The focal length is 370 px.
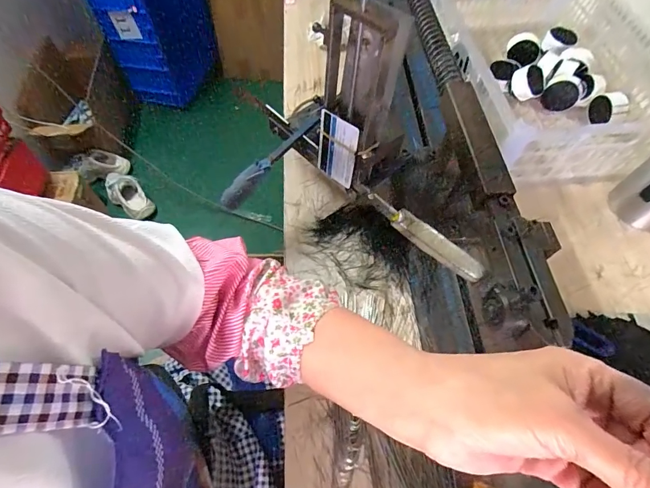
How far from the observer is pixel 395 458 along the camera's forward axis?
1.279 feet

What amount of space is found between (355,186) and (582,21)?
0.567m

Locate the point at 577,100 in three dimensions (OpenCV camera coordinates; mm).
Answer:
(389, -224, 621)

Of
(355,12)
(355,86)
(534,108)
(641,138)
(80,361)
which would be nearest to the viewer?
(80,361)

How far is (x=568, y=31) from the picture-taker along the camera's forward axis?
2.246 feet

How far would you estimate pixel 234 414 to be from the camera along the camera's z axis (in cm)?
43.8

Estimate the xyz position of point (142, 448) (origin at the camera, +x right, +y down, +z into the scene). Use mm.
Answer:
(-102, 113, 199)

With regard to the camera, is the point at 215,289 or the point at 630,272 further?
the point at 630,272

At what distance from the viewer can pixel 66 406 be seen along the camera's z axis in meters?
0.166

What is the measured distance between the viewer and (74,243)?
0.200 m

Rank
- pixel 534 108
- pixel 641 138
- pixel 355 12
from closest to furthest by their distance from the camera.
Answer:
pixel 355 12 → pixel 641 138 → pixel 534 108

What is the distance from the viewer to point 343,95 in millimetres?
412

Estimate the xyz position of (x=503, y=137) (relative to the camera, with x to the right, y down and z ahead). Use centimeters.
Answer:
(22.9, -13.8, 50.8)

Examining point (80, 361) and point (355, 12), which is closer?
point (80, 361)

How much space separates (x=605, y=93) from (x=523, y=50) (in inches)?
6.13

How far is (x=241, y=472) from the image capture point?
401 mm

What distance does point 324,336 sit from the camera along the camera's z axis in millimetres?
261

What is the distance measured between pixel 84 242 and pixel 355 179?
32.2cm

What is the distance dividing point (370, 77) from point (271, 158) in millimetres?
165

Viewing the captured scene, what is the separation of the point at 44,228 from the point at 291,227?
0.356 meters

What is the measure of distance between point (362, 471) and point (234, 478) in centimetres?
13.5

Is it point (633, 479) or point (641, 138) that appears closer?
point (633, 479)

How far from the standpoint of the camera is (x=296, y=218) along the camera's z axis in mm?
535
